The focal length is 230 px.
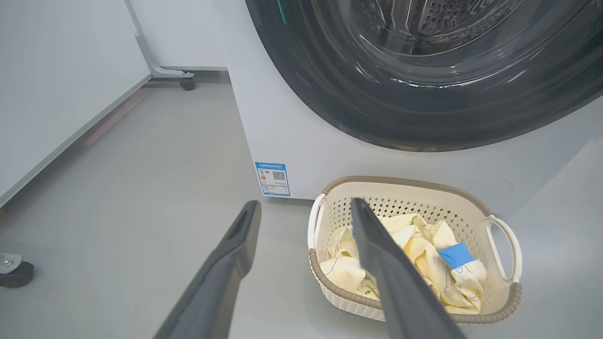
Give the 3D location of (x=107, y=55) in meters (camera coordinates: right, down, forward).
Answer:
(-0.667, -0.373, 0.778)

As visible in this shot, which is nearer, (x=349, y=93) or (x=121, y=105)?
(x=349, y=93)

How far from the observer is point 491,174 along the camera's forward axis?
1.341 ft

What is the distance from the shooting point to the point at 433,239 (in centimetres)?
37.8

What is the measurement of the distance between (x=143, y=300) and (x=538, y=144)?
0.721 m

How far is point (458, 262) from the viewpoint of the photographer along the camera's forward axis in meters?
0.318

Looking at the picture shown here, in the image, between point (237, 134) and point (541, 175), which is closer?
point (541, 175)

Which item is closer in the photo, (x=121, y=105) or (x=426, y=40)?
(x=426, y=40)

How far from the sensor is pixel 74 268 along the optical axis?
46.5 centimetres

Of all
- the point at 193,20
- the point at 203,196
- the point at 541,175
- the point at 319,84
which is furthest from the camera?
the point at 193,20

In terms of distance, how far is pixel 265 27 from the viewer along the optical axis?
264 millimetres

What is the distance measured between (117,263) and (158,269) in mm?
98

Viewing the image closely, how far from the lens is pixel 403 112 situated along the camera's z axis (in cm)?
31.6

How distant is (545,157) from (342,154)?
1.078ft

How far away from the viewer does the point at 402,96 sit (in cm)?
30.8

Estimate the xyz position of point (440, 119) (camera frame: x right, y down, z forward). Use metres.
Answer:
(0.187, -0.059, 0.310)

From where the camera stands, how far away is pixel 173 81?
1.025 m

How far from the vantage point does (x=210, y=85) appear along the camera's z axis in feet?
3.372

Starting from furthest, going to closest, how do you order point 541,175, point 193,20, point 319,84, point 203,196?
point 193,20
point 203,196
point 541,175
point 319,84

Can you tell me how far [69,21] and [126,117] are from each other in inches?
13.33

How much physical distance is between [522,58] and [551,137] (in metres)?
0.162

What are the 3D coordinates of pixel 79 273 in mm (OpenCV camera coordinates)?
(-454, 226, 458)

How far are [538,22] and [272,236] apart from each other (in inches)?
20.88
